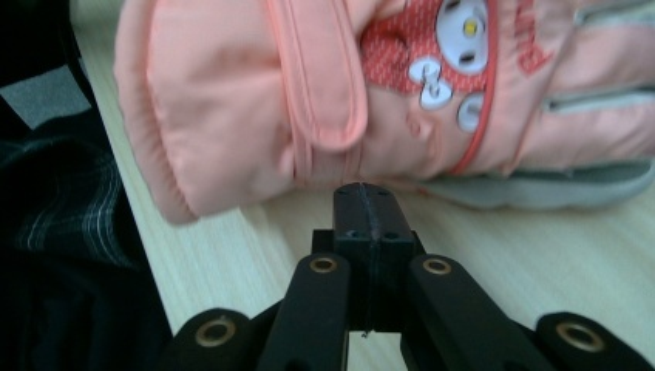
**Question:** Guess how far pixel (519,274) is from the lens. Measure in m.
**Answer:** Pixel (519,274) sits about 0.137 meters away.

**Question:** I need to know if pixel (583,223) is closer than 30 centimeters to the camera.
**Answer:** yes

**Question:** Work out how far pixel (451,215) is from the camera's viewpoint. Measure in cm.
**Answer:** Its depth is about 15.3 centimeters.

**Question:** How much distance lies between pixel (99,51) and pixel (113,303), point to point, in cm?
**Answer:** Approximately 19.7 centimeters.

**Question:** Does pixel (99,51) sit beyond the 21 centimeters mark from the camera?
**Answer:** yes

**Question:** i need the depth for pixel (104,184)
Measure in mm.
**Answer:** Looks like 288 millimeters.

